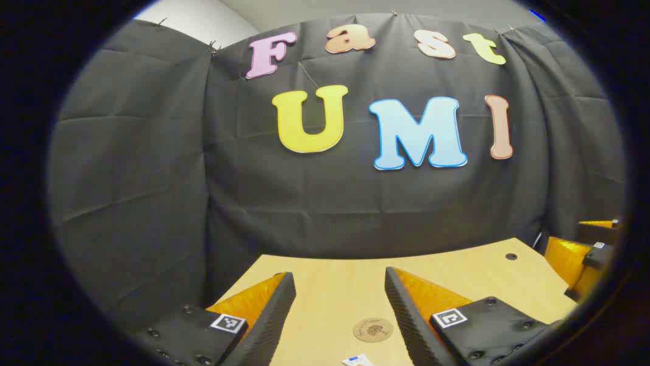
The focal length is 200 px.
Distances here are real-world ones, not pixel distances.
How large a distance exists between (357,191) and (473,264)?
65.5 centimetres

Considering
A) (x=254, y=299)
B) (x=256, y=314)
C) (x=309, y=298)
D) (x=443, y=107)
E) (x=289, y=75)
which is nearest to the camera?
(x=256, y=314)

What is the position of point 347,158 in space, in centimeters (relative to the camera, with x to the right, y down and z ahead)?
(10.6, -13.1, 91.4)

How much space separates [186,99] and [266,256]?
43.15 inches

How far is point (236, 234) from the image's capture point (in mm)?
1001

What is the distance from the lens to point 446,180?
31.35 inches

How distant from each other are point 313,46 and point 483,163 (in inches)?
50.45

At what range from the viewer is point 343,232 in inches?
36.22

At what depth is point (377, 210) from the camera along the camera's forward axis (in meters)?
0.89

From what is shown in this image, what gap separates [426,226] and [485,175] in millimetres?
442

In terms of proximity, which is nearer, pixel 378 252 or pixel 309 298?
pixel 309 298

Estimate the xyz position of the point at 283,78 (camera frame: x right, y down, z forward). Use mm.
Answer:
(-254, -689, 966)

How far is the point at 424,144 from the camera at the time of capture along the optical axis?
32.02 inches

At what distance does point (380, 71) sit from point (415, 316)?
114.0cm

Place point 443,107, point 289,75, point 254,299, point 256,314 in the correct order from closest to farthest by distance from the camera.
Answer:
point 256,314, point 254,299, point 443,107, point 289,75

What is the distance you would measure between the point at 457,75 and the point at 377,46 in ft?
1.72

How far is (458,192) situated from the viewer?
2.573ft

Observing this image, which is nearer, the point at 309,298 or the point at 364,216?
the point at 309,298

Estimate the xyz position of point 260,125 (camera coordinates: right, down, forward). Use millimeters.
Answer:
(-357, -350, 972)

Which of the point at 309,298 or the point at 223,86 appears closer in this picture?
the point at 309,298

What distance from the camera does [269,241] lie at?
97.6 centimetres

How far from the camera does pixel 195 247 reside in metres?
0.84

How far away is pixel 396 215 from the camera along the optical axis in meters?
0.87
